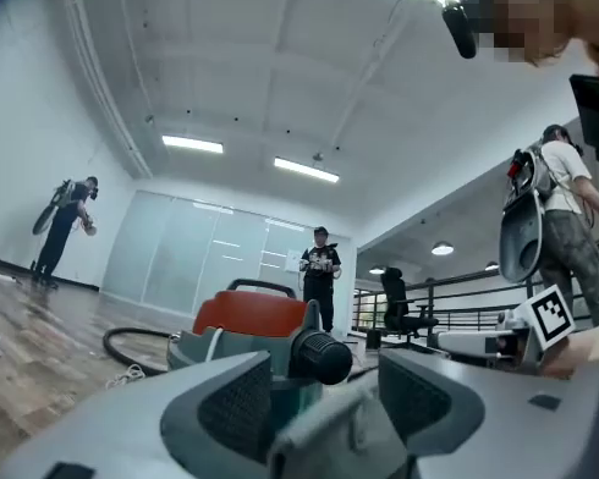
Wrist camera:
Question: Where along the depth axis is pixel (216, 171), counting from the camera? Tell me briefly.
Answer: 14.6 feet.

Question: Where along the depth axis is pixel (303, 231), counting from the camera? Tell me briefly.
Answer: 14.6 feet.

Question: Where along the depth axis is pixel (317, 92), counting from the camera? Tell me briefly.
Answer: 9.4 feet.

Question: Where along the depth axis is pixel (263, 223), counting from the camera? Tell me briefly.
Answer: 14.1 feet.

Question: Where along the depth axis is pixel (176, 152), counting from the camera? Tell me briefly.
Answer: 13.6 feet.

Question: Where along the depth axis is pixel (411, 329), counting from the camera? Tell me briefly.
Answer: 5.7 feet.

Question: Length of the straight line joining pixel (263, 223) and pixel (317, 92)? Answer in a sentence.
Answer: It's about 9.4 feet.

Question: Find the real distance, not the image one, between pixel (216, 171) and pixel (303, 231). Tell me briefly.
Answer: Around 8.7 feet, point to point.

